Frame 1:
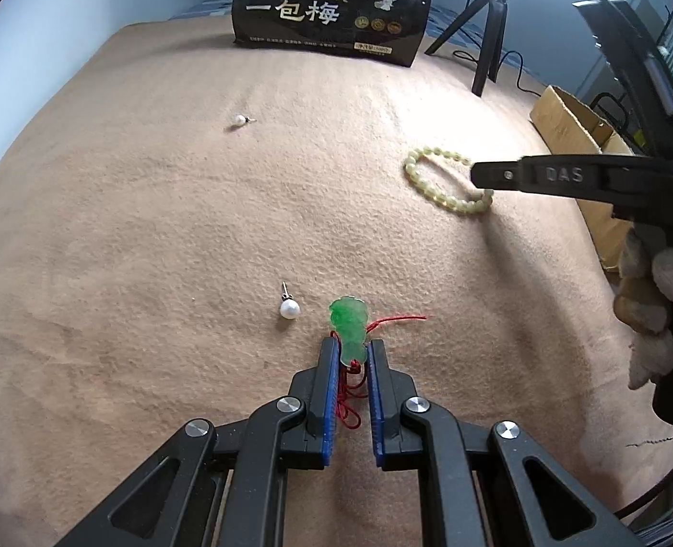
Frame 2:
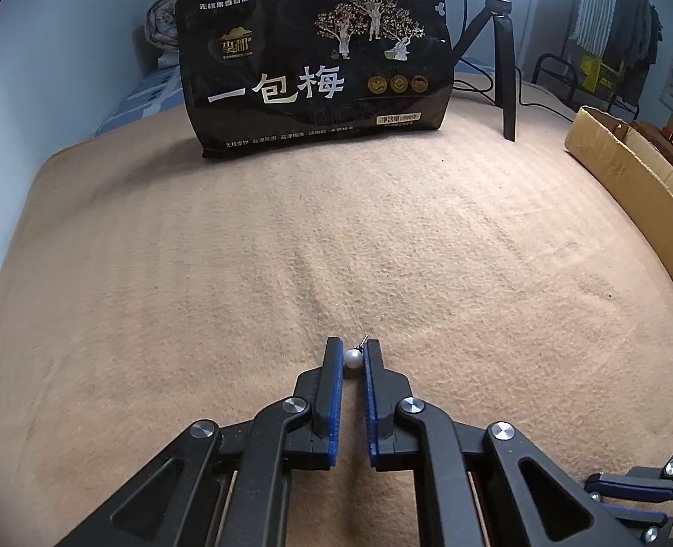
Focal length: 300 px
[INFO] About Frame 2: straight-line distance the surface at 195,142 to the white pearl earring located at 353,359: 25.3 cm.
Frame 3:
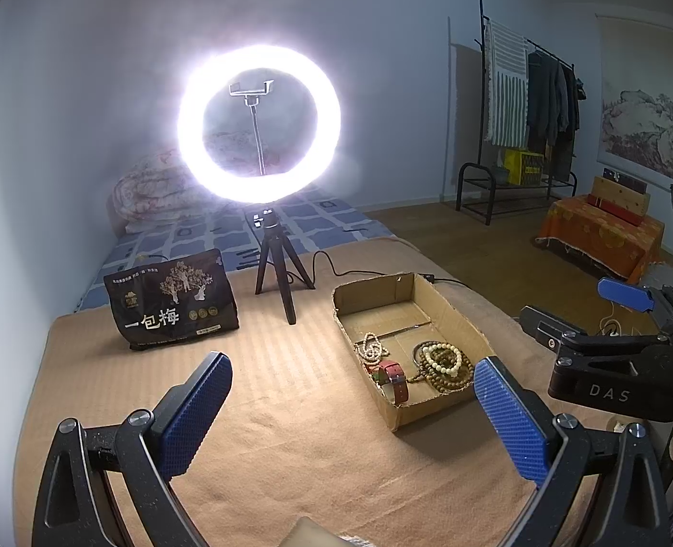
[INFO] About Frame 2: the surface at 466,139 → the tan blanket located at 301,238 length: 20.4 cm.
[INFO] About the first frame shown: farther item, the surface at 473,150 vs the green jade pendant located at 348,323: The surface at 473,150.
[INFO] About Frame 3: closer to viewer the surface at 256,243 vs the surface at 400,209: The surface at 256,243.
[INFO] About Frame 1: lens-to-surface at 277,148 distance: 18.5 cm.
